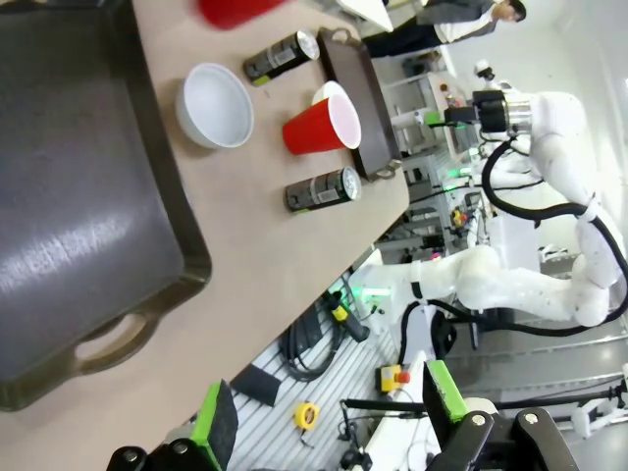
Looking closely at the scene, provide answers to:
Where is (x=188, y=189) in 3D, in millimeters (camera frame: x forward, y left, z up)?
(408, 150, 61)

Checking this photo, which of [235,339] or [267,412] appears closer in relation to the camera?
[235,339]

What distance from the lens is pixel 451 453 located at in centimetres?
7.2

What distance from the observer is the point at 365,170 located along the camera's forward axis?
0.789 m

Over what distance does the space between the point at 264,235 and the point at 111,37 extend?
0.343m

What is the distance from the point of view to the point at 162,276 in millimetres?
362

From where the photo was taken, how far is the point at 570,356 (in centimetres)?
255.9

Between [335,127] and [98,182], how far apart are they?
1.118ft

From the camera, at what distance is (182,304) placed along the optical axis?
0.344 metres

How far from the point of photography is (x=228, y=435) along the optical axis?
10.6 centimetres

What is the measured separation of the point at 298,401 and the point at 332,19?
0.973m

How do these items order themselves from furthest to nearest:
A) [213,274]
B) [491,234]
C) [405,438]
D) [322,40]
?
1. [491,234]
2. [405,438]
3. [322,40]
4. [213,274]

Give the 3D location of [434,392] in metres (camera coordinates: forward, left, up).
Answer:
(0.107, -0.040, -0.051)

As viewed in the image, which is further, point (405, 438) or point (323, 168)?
point (405, 438)

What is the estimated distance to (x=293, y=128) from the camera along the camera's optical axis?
566 mm

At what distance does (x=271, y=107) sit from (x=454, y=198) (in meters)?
2.051

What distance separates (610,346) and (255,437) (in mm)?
3421

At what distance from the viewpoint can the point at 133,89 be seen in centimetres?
34.1

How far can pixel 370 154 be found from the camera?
891 millimetres

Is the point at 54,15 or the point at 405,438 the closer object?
the point at 54,15

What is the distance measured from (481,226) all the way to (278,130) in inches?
86.08

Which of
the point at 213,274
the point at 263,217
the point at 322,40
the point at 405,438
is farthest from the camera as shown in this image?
the point at 405,438

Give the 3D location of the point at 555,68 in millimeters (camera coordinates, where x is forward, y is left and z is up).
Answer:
(2970, -2693, 1920)
